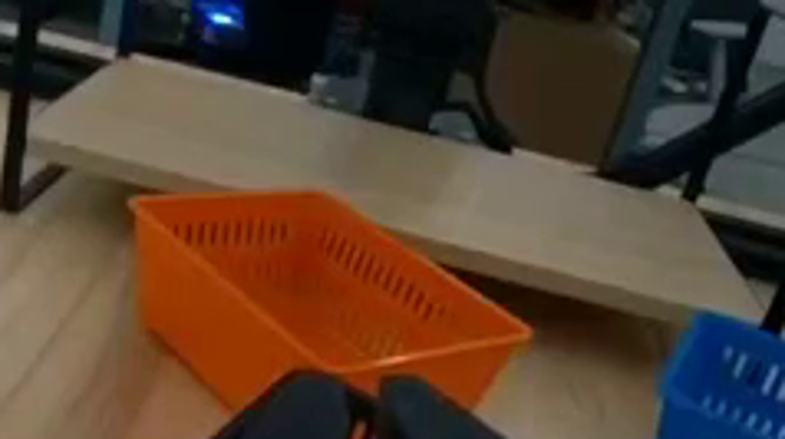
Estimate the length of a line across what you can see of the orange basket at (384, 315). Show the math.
Real size ≈ 15.3 cm
Edge pixels: (141, 301), (481, 296)
Size in the image = √((481 − 141)² + (301 − 296)²) = 340 px
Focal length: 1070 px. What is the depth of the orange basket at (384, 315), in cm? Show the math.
Distance from the camera = focal length × real size / size in the image = 1070 × 15.3 / 340 = 48.1 cm
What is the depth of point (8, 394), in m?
0.421
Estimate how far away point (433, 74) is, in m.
0.725
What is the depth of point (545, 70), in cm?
258.1
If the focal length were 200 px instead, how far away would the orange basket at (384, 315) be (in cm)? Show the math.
Distance from the camera = focal length × real size / size in the image = 200 × 15.3 / 340 = 9.0 cm
